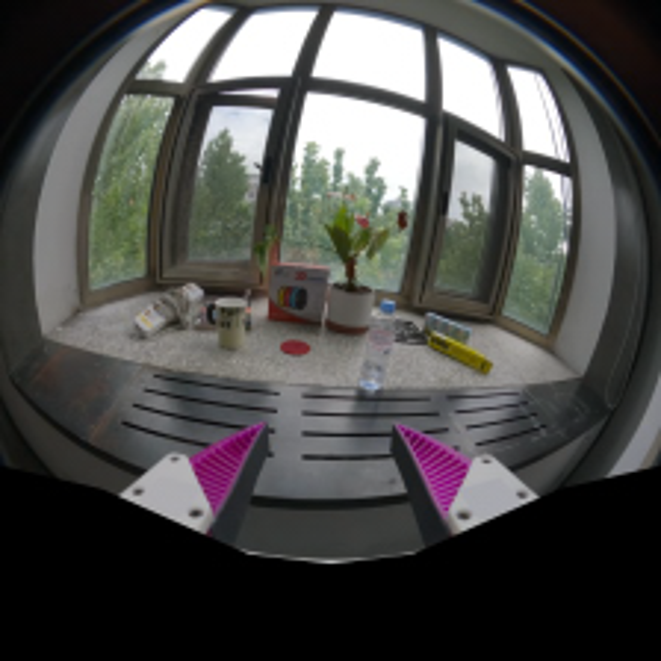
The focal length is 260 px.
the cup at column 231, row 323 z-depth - 26.1 inches
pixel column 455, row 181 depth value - 42.4 inches
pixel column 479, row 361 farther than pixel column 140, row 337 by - 4.7 inches
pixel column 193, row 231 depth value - 41.4 inches
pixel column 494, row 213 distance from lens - 45.8 inches
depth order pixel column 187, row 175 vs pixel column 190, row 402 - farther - pixel column 187, row 175
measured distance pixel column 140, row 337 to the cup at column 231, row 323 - 13.4 inches
